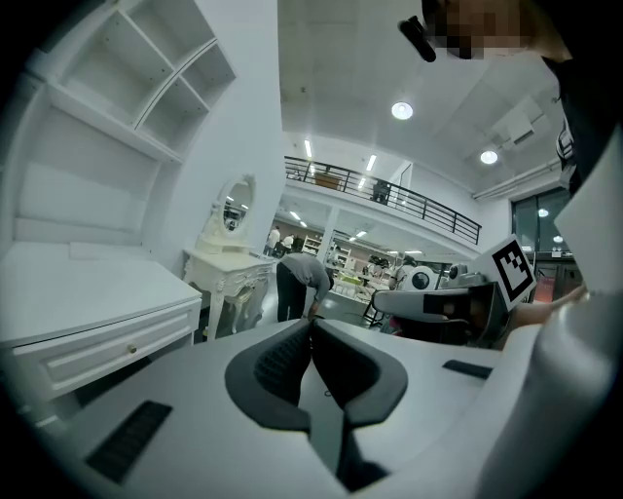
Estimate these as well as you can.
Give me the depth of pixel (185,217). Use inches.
Estimated at 35.1 inches.

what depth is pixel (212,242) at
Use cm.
The camera is 112.6 centimetres from pixel (212,242).

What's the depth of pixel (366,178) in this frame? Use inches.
About 172.5 inches from the camera.

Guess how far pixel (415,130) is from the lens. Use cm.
Looks like 312.3 centimetres.

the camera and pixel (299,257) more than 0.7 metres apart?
Yep.

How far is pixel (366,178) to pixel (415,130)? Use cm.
Approximately 216.6 centimetres.

